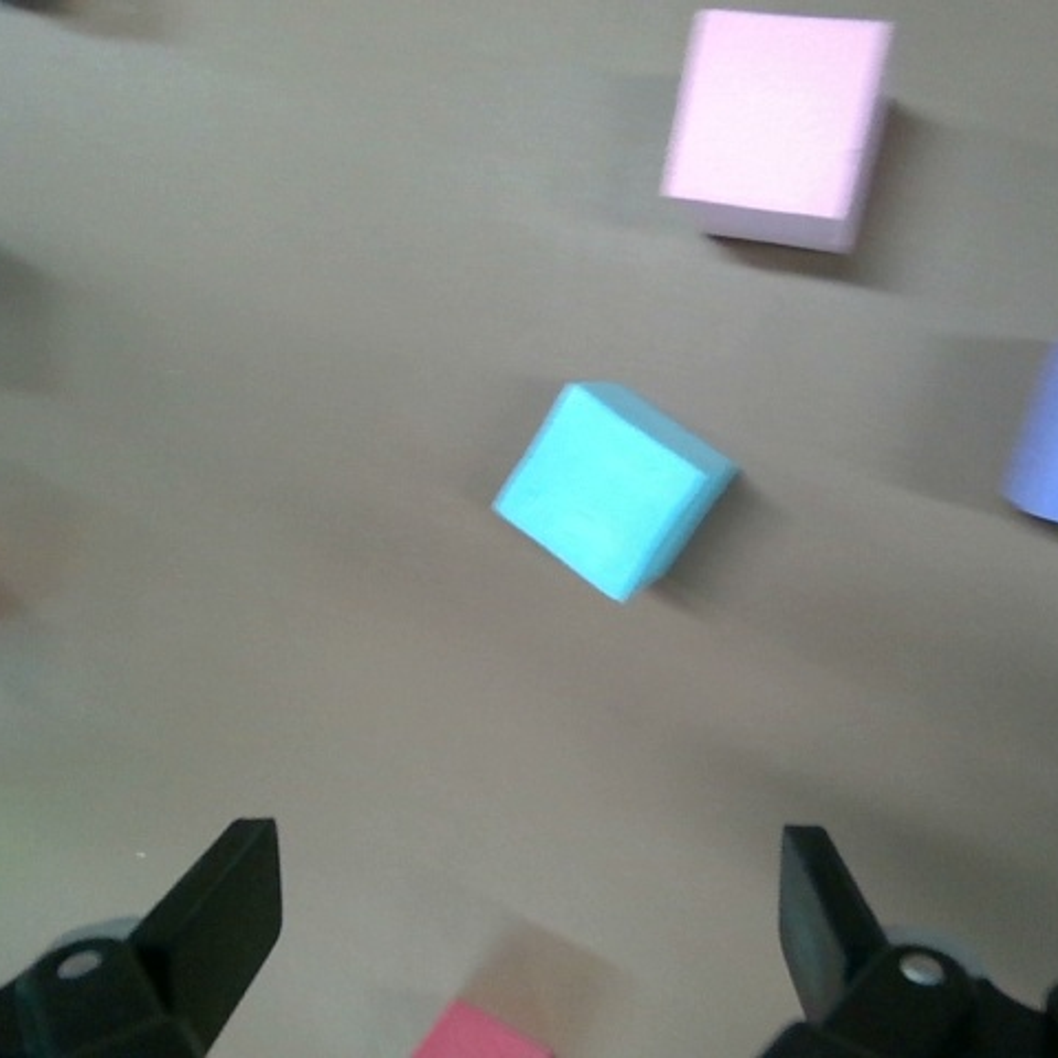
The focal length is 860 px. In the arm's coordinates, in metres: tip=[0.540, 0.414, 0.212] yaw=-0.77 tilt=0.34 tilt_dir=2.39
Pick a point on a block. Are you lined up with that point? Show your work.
Block: pixel (781, 104)
Going straight down, the gripper lands at: (736, 608)
Gap right in the image ≈ 0.025 m
Gap up in the image ≈ 0.184 m
Image right, in the arm's axes = (cos(yaw), sin(yaw)) = (cos(-0.77), sin(-0.77)) = (0.718, -0.696)
Image up, in the arm's axes = (-sin(yaw), cos(yaw)) = (0.696, 0.718)
Move = gap right * image right + gap up * image up = 0.025 * (0.718, -0.696) + 0.184 * (0.696, 0.718) = (0.146, 0.115) m
Target = tip + move = (0.540, 0.414) + (0.146, 0.115) = (0.686, 0.529) m
Distance to move = sqrt(0.146^2 + 0.115^2) = 0.186 m
Lined up (within 0.02 m)? 0.186 >= 0.02, so no
